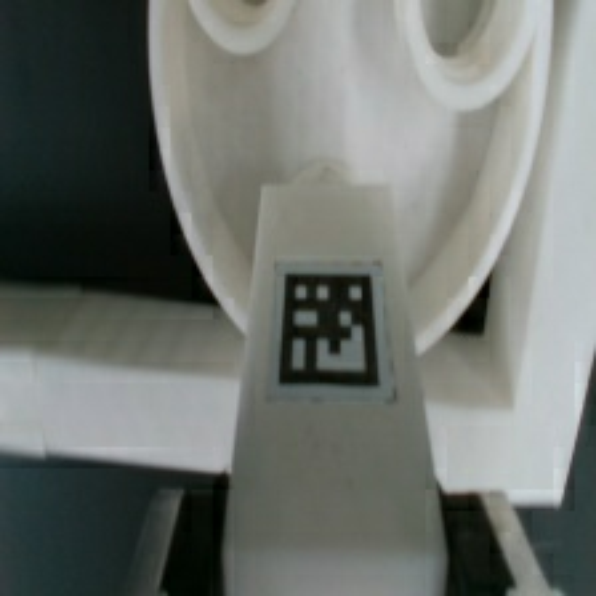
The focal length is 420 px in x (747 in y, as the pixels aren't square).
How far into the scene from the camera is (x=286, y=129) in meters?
0.13

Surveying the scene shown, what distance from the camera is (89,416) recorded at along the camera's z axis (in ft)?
0.45

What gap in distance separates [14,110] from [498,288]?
0.547 ft

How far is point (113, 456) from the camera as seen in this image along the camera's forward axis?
139 mm

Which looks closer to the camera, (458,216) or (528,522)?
(458,216)

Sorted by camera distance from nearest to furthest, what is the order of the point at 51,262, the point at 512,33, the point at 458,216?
the point at 512,33 < the point at 458,216 < the point at 51,262

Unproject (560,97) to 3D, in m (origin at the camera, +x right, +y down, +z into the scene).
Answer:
(0.064, -0.027, 0.105)

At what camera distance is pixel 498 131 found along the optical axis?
0.12m

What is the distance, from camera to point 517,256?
0.12 m

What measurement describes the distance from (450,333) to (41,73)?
0.489 ft

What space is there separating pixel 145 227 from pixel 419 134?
0.316 feet

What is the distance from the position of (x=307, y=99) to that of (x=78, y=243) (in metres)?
0.09

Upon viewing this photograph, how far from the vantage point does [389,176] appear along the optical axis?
131 mm

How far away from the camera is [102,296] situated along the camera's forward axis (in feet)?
0.52

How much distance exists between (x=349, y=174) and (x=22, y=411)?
11.4 cm

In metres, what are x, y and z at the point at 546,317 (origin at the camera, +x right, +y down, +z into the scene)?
(0.068, 0.004, 0.118)

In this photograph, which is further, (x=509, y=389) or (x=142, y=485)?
(x=142, y=485)

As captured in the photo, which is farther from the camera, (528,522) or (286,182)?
(528,522)

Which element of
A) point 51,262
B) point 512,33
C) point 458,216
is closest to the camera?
point 512,33

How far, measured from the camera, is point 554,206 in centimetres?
11.0

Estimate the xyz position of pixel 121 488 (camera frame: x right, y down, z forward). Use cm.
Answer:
(-7.7, 4.6, 17.8)

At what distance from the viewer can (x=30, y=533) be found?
18.8 centimetres

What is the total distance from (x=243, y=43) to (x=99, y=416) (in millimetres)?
81
